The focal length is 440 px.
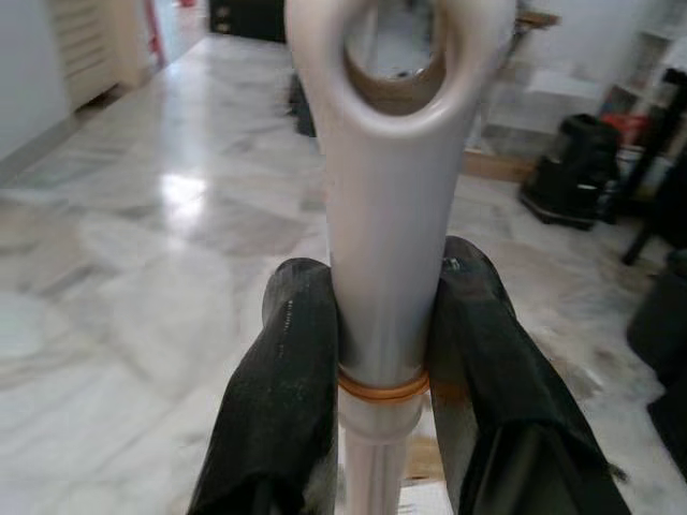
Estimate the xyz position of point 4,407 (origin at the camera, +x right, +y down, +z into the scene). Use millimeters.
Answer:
(-677, 296, 859)

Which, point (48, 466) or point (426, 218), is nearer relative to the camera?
point (426, 218)

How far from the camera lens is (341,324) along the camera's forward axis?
0.09 meters

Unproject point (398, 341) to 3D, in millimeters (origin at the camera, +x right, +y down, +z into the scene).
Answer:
(10, 16, 84)

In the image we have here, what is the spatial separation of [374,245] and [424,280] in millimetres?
12

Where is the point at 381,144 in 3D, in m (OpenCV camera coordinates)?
(0.005, -0.016, 0.061)

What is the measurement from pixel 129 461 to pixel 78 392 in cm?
19.7

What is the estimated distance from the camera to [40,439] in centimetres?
82.8

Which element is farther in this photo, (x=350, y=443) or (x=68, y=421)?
(x=68, y=421)

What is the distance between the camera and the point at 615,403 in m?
1.09

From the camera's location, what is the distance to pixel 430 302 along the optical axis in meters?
0.08

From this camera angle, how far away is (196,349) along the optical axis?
3.370 ft

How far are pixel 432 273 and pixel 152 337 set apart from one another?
1088 millimetres

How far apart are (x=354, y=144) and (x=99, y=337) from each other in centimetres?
113.1

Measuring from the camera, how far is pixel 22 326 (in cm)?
100.0

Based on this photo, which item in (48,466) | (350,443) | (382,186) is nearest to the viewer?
(382,186)

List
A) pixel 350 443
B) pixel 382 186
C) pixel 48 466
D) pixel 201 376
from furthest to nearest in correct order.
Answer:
1. pixel 201 376
2. pixel 48 466
3. pixel 350 443
4. pixel 382 186

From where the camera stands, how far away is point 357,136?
2.40 inches

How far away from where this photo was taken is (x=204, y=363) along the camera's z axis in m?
1.00

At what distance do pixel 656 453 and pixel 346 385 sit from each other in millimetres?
1217

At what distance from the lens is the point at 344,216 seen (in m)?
0.07

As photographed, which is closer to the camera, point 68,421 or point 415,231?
point 415,231
